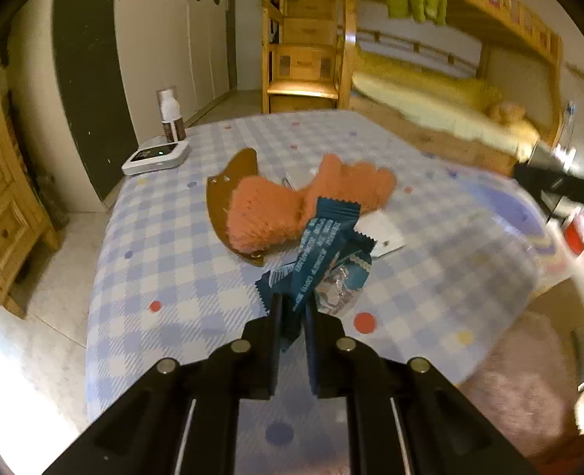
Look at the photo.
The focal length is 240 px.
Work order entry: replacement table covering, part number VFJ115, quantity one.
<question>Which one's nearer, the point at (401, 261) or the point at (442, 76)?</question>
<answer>the point at (401, 261)</answer>
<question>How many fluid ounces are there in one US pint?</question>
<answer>One US pint contains 16 US fluid ounces.</answer>
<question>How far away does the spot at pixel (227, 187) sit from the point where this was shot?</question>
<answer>219 mm</answer>
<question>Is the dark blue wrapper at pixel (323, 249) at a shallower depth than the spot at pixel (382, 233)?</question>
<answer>yes</answer>
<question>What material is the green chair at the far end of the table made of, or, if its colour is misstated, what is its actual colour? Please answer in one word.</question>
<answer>Yellow</answer>
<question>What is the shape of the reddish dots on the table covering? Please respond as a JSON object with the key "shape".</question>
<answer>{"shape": "round"}</answer>
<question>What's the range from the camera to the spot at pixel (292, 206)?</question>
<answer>165 mm</answer>
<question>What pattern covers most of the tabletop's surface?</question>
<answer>A checked pattern with scattered dots</answer>
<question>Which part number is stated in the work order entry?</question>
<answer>Part number VFJ115</answer>
